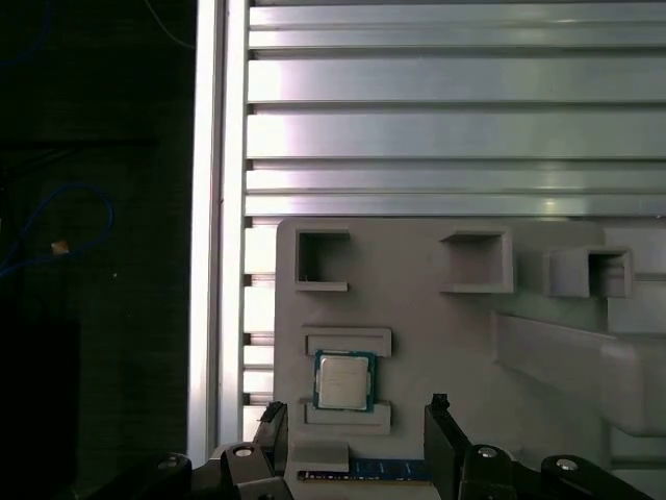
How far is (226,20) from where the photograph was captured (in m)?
0.296

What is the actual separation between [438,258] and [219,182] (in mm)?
162

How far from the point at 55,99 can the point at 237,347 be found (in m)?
1.297

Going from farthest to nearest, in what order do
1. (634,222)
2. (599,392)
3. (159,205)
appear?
(159,205), (634,222), (599,392)

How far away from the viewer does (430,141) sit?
0.285m

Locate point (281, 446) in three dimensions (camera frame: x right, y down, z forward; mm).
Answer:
(-17, 64, 137)

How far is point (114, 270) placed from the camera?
1161 millimetres

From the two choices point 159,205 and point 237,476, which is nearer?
point 237,476

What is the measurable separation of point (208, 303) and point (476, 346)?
18.1cm

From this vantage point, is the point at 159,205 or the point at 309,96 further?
the point at 159,205

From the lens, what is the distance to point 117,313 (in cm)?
115.2

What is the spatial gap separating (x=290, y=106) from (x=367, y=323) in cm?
16.1

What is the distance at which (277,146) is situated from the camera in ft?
0.946

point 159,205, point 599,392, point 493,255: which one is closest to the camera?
point 599,392

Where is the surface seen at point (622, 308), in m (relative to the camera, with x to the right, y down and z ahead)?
(0.196, 0.036, 0.274)

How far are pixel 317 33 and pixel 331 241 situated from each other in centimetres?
15.0

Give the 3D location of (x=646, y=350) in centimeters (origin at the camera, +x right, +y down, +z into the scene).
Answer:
(10.1, 3.0, 13.1)

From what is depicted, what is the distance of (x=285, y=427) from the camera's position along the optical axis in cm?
14.9

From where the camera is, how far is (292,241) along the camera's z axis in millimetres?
238

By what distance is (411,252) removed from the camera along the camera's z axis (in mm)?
274

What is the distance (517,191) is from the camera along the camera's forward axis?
0.923ft

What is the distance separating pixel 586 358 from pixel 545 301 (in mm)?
121

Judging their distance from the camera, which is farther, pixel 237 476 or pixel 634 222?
pixel 634 222
